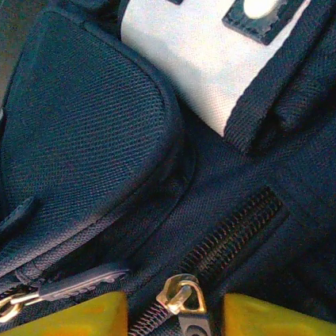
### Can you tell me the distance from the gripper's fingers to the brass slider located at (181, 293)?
0.014 m in a straight line.

